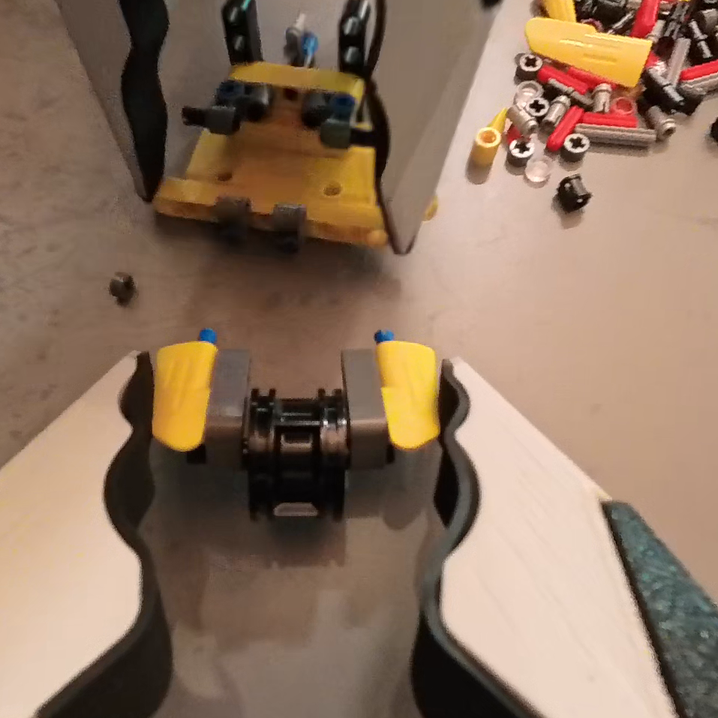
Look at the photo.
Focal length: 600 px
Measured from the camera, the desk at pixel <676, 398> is 171 mm away.
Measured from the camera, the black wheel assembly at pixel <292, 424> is 129 mm away.
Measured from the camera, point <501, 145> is 203 mm away.
